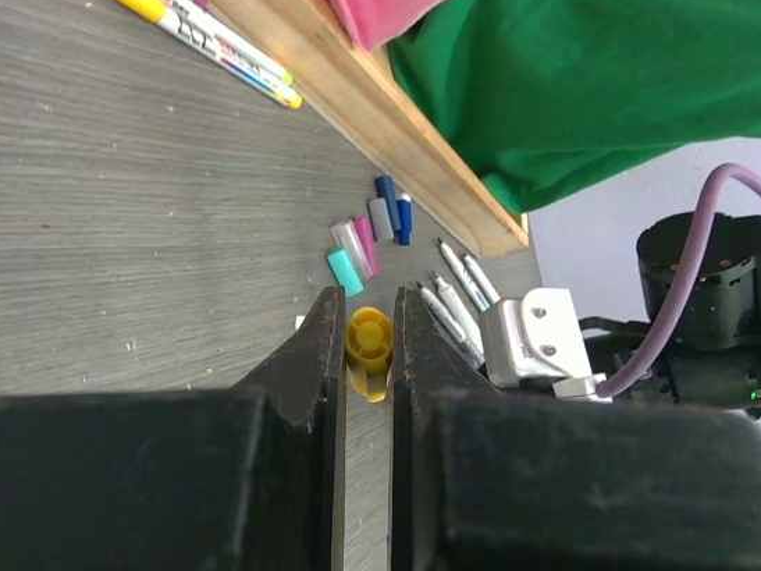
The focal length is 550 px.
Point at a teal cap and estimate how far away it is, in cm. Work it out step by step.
Position in the image: (340, 263)
Opposite edges: (334, 251), (356, 295)
Apparent size = √((356 - 334)² + (295 - 251)²) = 49 px
Real size ≈ 3.1 cm
Depth = focal length · real size / apparent size = 550 · 3.1 / 49 = 34.8 cm
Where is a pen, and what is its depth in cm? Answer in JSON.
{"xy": [454, 263], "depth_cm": 49.0}
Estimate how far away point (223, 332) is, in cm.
26.0
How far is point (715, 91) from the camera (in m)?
0.356
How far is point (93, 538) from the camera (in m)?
0.030
